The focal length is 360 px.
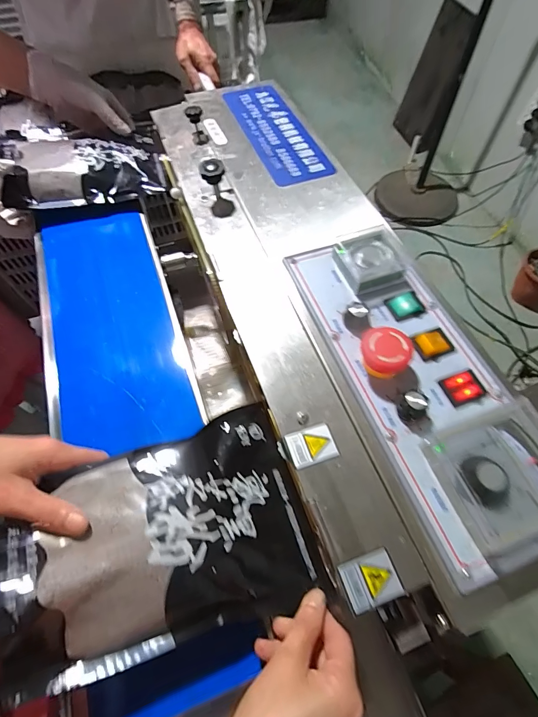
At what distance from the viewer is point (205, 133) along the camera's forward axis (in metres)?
0.470

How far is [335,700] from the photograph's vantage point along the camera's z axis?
20.4 cm

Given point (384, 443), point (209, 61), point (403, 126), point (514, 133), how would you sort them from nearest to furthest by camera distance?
1. point (384, 443)
2. point (209, 61)
3. point (514, 133)
4. point (403, 126)

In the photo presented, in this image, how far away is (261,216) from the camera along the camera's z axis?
0.389 m

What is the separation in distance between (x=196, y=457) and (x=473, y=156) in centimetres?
208.6

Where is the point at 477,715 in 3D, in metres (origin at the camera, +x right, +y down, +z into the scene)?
(0.326, 0.559, 0.525)

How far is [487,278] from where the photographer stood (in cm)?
149.6

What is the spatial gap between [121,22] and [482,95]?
59.01 inches

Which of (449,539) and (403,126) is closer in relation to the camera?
(449,539)

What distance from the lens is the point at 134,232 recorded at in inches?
22.82

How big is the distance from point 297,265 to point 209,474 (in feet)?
0.670

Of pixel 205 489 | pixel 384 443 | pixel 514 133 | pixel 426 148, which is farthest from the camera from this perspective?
pixel 426 148

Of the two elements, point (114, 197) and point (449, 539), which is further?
point (114, 197)

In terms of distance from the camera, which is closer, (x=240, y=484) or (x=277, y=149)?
(x=240, y=484)

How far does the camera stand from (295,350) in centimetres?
30.6

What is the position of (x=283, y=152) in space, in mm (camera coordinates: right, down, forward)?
(19, -241, 443)

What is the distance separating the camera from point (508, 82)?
150.3cm

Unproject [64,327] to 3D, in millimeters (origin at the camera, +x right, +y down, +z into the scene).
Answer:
(-369, -54, 679)

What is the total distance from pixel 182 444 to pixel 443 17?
210.8cm

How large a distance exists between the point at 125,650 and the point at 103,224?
0.530m

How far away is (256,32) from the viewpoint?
1322 mm

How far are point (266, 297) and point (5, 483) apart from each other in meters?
0.247

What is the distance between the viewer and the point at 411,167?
1.805m
